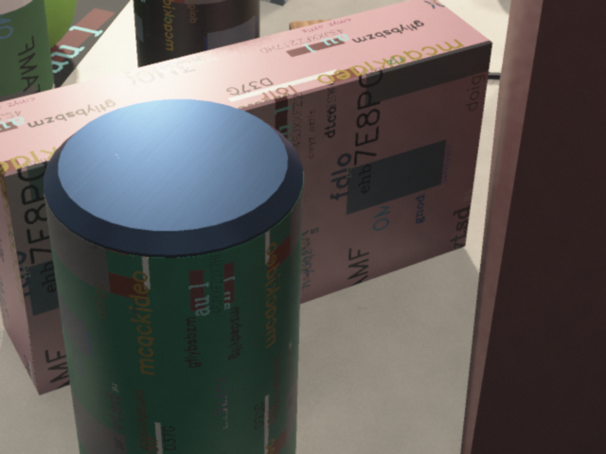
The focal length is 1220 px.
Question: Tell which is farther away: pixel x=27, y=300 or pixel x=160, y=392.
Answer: pixel x=27, y=300

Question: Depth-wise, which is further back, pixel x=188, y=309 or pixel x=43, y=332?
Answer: pixel x=43, y=332

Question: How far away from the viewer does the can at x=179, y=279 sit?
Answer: 290 mm

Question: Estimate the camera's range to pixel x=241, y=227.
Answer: 291 mm

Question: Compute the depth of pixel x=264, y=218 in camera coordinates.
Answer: 294 mm

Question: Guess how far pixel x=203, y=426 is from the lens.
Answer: 323 mm

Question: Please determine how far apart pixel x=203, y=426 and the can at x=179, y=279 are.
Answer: 52 mm

